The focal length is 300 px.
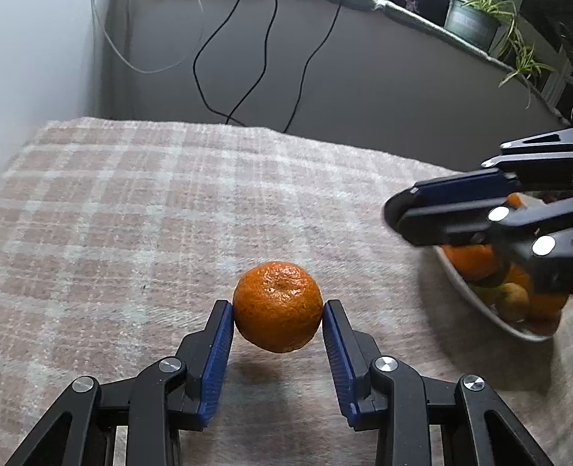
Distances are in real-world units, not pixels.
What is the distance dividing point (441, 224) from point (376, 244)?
0.099 meters

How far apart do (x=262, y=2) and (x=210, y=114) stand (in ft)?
0.784

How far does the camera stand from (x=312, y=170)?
10.57 inches

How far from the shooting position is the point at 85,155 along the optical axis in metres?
0.207

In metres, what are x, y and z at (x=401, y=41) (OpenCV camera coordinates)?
(0.232, -0.380, 0.475)

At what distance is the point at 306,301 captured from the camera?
114mm

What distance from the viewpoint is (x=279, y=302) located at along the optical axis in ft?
0.362

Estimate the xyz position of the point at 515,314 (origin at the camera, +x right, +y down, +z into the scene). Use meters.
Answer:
(0.157, 0.056, 0.154)

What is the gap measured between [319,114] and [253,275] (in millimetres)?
537

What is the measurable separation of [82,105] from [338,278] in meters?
0.450

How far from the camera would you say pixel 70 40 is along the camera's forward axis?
25.5 centimetres

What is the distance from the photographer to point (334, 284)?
183mm

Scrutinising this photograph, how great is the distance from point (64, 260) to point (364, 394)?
170 millimetres

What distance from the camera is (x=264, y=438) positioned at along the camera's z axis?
0.110m

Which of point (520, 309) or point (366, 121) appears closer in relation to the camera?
point (520, 309)

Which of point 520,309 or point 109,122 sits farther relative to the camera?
point 109,122

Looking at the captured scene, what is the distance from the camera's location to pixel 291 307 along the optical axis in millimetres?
110

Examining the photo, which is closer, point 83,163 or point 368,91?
point 83,163

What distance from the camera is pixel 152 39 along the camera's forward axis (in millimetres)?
410

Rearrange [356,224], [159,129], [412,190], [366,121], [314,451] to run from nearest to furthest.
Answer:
[314,451] < [412,190] < [356,224] < [159,129] < [366,121]

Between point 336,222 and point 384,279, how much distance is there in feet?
0.188

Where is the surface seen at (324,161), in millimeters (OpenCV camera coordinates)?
(38, -69, 285)

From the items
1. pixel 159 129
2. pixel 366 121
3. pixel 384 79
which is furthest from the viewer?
pixel 366 121
